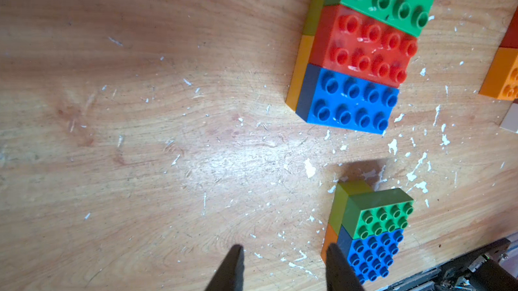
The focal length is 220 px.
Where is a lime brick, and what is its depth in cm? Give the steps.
Position in the image: (347, 189)
Endpoints: (329, 219), (361, 180)
Size in pixels = √((361 − 329)² + (219 − 180)²) = 50 px
True size ≈ 5.2 cm
Distance from the camera = focal length × true size / size in pixels = 220 × 5.2 / 50 = 22.9 cm
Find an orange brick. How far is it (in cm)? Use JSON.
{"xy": [513, 60], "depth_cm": 22.0}
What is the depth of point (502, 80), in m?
0.228
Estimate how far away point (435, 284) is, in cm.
40.7
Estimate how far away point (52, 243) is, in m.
0.146
